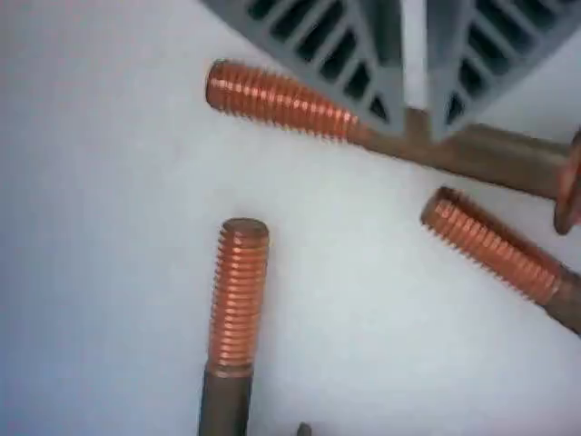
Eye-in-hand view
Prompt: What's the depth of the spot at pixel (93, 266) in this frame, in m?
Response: 0.174 metres.

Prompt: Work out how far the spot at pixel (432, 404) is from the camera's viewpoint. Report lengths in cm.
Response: 16.2 centimetres.

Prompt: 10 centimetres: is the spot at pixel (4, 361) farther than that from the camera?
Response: Yes.

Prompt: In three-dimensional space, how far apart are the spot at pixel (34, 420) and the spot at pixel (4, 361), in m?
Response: 0.026 metres.

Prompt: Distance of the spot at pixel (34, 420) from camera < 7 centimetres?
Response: No.

